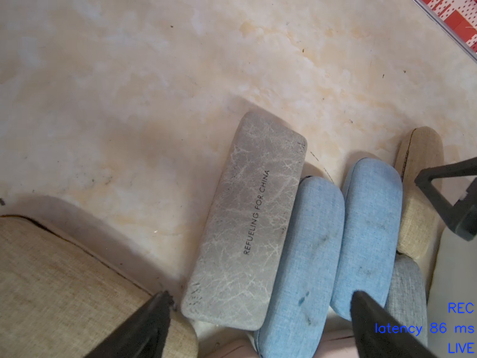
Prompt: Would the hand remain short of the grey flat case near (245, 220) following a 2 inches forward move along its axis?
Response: Yes.

